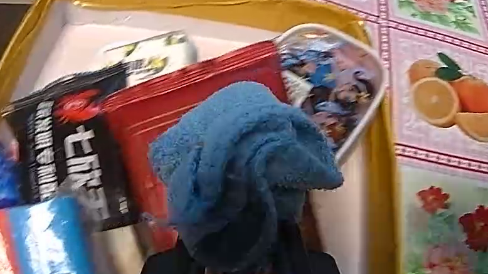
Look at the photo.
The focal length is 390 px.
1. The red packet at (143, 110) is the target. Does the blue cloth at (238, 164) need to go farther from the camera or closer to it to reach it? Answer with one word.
Farther
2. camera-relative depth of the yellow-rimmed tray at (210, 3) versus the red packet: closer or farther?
Farther
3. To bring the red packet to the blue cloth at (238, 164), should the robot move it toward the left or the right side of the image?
Right
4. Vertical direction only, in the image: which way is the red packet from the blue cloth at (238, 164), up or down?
Up
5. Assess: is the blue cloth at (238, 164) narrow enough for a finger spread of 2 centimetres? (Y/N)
N
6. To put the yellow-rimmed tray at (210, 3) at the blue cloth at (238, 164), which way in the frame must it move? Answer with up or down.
Down
